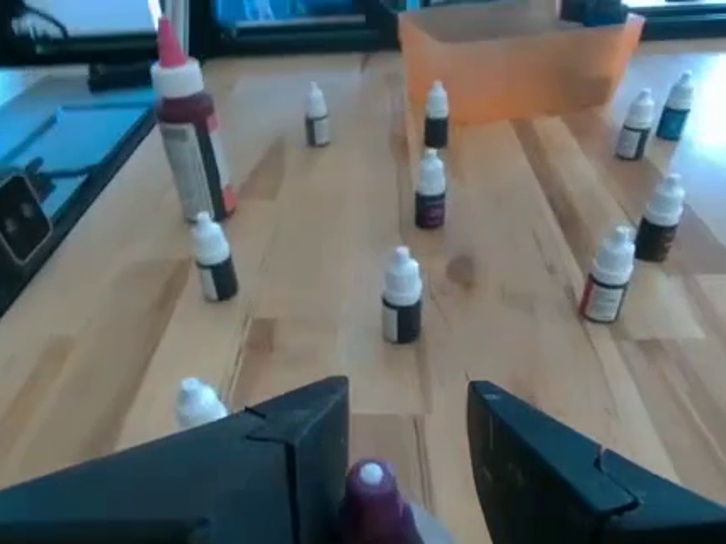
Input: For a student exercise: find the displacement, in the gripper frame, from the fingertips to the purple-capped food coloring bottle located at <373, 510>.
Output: 0.9 cm to the left, then 0.2 cm down, then 3.0 cm back
